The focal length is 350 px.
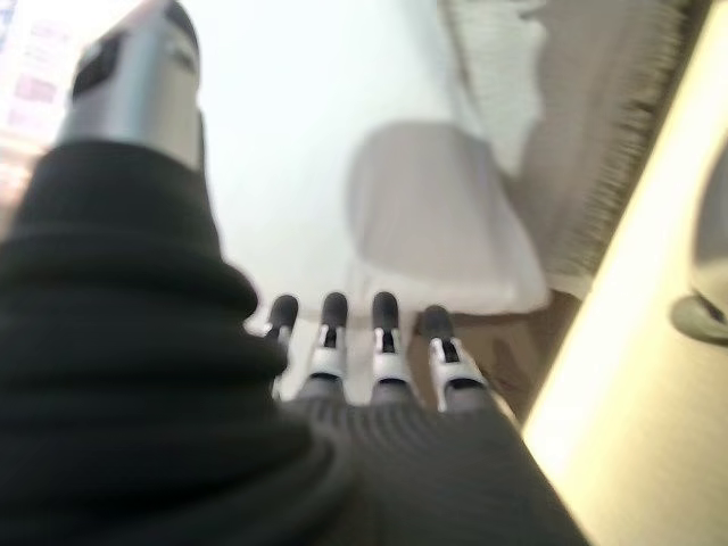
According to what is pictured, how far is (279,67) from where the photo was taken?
0.49 meters

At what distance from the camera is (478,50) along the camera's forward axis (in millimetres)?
428

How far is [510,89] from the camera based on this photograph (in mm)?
423

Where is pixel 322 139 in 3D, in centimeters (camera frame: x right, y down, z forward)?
(-1.8, -13.3, 42.7)

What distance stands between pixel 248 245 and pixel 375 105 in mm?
239

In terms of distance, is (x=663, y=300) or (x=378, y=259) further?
(x=663, y=300)

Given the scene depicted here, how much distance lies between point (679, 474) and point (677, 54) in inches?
20.64

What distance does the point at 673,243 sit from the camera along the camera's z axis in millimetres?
538

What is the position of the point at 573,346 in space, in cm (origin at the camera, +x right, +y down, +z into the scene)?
(30.2, 12.2, 46.9)

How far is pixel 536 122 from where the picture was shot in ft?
1.38

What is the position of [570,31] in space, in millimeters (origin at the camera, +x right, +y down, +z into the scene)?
(263, -248, 416)

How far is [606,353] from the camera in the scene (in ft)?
1.78

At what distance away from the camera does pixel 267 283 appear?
46.0 centimetres

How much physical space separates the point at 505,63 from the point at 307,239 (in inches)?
12.08

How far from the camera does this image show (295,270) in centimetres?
43.2

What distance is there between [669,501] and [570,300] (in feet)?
1.04

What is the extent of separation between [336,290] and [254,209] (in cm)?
16.9

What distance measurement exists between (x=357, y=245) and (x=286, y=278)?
0.357 feet

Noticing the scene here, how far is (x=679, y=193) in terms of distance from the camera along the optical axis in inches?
21.34

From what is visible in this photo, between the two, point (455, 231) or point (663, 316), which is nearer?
point (455, 231)
